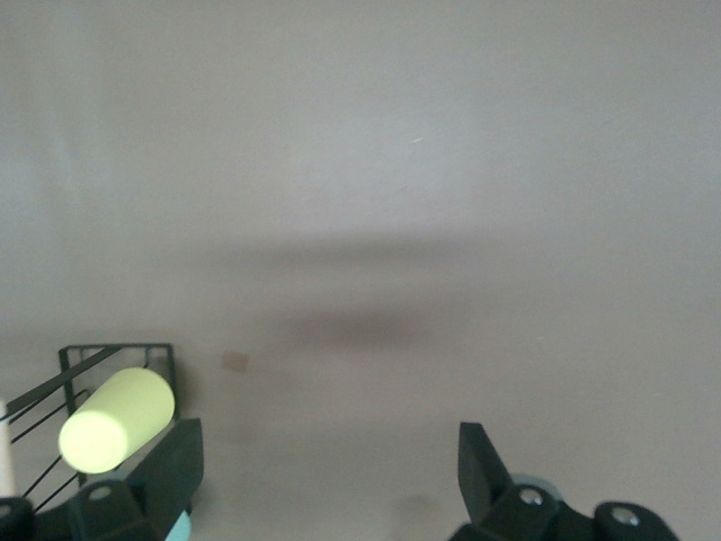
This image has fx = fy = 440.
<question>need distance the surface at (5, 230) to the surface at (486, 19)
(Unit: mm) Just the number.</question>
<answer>575</answer>
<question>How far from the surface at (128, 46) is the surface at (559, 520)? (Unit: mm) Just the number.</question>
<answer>547</answer>
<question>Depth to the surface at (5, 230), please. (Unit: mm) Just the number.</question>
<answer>491</answer>
